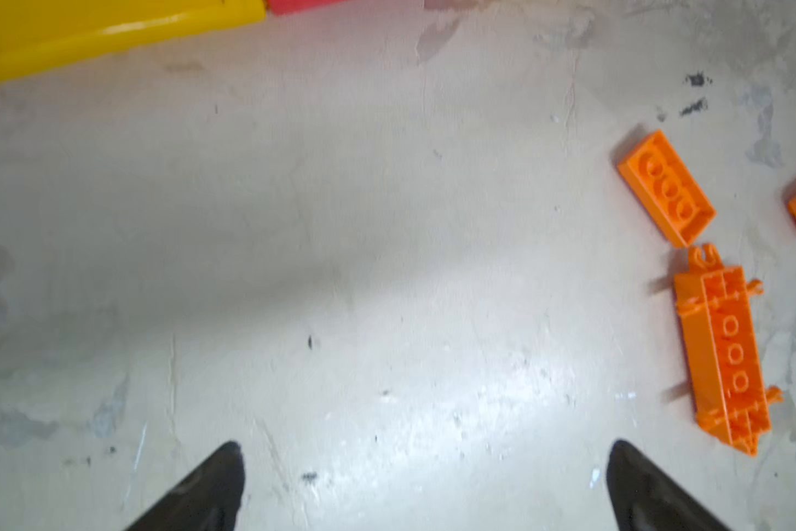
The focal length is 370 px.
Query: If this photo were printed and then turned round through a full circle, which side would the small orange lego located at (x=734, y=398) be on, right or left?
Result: right
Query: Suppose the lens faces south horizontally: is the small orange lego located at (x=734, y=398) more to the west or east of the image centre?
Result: west
